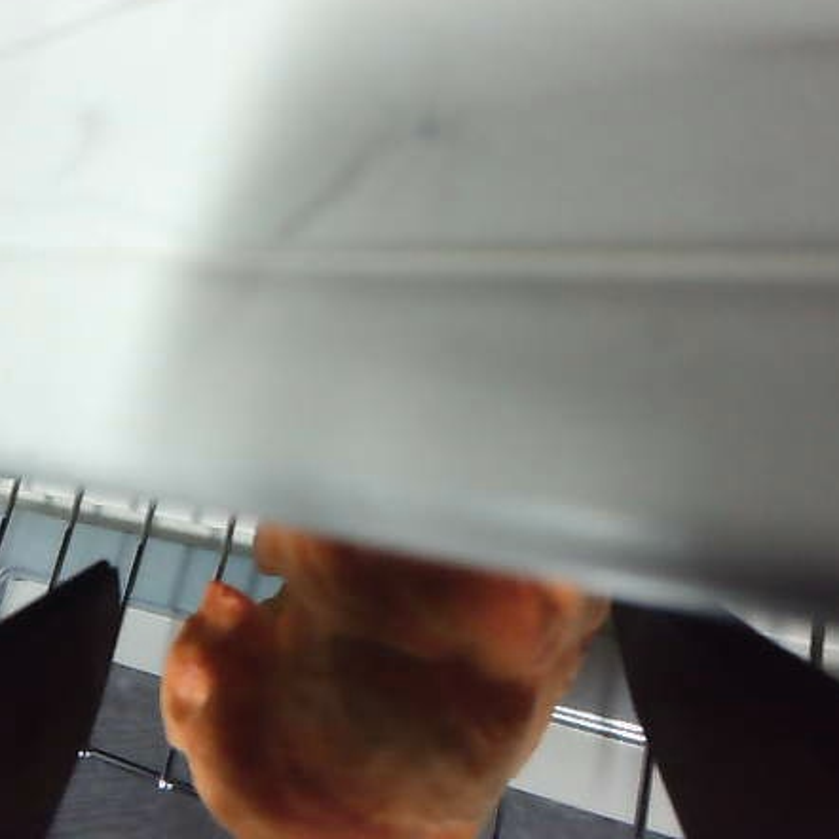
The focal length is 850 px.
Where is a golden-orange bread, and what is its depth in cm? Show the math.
Location: (325, 726)
Edge pixels: (168, 664), (538, 740)
Span in the image = sqrt((538 - 168)^2 + (740 - 664)^2) = 378 px
Actual span: about 5.1 cm
Depth = focal length * actual span / span in the image = 850 * 5.1 / 378 = 11.5 cm
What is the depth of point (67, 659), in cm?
10.4
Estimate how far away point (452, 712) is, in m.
0.108
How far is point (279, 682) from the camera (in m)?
0.110
